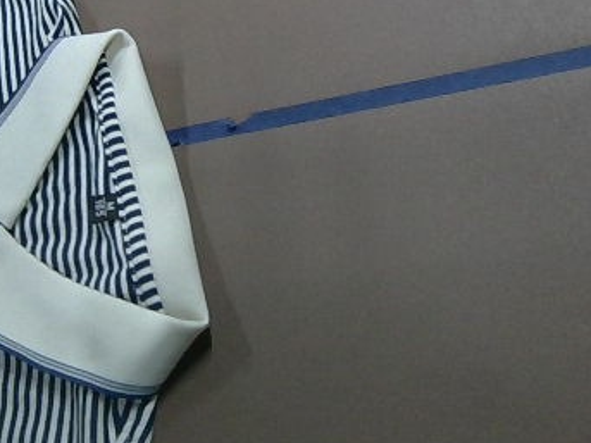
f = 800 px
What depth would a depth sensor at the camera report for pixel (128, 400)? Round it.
35 centimetres from the camera.

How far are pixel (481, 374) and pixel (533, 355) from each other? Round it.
About 2 centimetres.

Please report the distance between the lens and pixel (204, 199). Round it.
Maybe 38 centimetres.

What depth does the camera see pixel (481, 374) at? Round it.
Depth: 32 centimetres.

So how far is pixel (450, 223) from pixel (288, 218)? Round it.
Approximately 7 centimetres.

